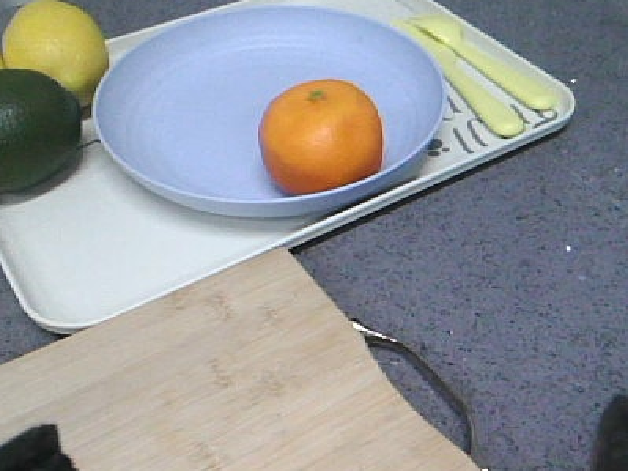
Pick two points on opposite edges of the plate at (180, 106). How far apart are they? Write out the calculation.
True size ~ 21.9 cm
Opposite edges: (95, 111), (444, 111)
Apparent size = 444 - 95 = 349 px
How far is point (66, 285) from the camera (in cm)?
42.4
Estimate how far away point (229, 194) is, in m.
0.477
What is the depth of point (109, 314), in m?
0.409
